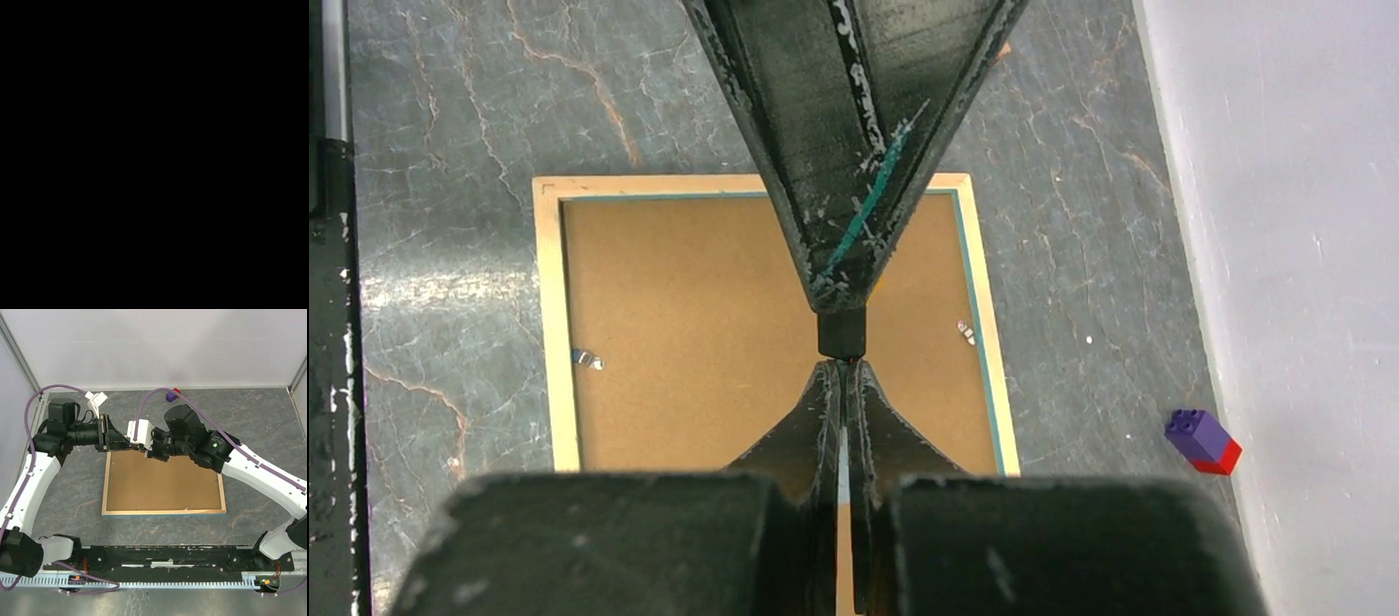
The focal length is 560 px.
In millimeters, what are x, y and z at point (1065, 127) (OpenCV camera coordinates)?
(214, -182, 552)

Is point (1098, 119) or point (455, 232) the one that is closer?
point (455, 232)

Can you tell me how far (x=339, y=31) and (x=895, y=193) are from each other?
440 mm

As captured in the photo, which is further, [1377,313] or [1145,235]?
[1145,235]

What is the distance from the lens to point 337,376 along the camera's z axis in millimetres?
326

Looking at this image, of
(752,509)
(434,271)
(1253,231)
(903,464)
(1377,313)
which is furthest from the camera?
(1253,231)

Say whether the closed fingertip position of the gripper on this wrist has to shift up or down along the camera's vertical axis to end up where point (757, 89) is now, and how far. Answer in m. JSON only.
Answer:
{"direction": "up", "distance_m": 0.058}

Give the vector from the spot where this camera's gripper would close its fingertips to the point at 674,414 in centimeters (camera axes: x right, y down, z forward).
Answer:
(-11.9, 5.4, 22.9)

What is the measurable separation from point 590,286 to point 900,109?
32.5 centimetres

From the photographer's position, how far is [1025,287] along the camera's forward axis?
1.657ft

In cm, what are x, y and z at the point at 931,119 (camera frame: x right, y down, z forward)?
(1.5, -3.7, 10.6)

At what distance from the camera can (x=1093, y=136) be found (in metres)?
0.563

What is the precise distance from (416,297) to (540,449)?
122mm

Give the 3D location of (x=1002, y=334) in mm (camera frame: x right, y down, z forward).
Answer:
(133, 21, 489)

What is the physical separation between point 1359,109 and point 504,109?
26.39 inches

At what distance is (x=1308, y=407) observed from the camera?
51.5 centimetres

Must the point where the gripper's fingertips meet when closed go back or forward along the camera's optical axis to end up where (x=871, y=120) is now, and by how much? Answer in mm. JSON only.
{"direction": "back", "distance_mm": 42}

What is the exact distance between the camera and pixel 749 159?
43.5 cm

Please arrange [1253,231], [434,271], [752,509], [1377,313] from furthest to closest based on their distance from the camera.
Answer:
[1253,231]
[1377,313]
[434,271]
[752,509]

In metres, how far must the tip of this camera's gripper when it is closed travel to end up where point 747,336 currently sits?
0.263

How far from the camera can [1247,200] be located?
0.549m

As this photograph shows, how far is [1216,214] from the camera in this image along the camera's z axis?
1.903 ft

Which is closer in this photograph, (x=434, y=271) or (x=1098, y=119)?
(x=434, y=271)

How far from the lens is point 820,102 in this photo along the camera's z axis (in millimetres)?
106

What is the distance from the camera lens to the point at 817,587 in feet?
0.203

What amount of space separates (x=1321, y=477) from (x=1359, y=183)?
0.265 m

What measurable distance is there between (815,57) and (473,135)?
372 millimetres
